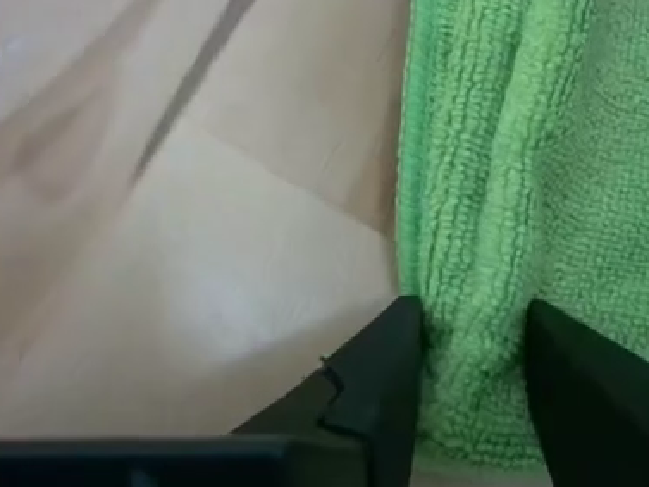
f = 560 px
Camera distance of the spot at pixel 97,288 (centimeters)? Looks like 8.3 centimeters.
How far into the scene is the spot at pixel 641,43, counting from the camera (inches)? 4.4 inches.
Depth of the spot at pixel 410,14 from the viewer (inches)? Depth: 4.0 inches.
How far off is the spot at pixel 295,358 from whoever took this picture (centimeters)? I'd estimate 9.0 centimeters.
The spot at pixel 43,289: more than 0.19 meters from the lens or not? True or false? false
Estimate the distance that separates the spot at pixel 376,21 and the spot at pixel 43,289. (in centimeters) roughly 6.8 centimeters
